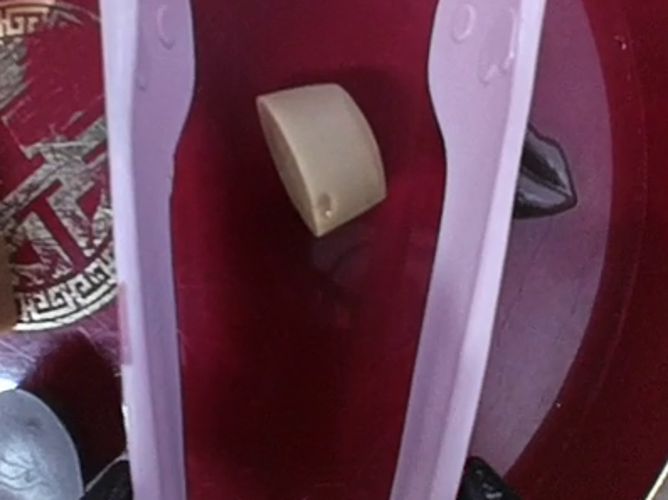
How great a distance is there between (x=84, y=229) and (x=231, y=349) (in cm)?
3.8

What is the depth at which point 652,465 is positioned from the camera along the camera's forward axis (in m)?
0.105

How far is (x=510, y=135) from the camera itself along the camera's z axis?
0.074m

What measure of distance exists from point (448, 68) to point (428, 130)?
16 millimetres

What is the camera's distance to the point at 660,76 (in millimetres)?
111

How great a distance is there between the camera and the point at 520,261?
0.389ft

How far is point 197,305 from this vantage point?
4.37 inches

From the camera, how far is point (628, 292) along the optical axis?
121 mm

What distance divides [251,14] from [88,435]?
0.311ft

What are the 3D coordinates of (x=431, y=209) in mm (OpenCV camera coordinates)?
(20, -8, 115)

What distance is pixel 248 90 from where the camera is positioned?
4.22 inches

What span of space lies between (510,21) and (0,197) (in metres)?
0.101

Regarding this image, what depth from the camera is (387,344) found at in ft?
0.384

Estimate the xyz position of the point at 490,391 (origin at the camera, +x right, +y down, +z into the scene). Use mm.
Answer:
(35, 32, 121)

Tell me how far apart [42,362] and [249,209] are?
0.055 metres

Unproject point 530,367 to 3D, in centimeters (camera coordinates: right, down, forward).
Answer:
(4.4, 2.7, 12.2)

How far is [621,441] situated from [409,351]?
0.054 meters

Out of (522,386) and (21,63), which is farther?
(522,386)

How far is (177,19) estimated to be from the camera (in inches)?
3.38
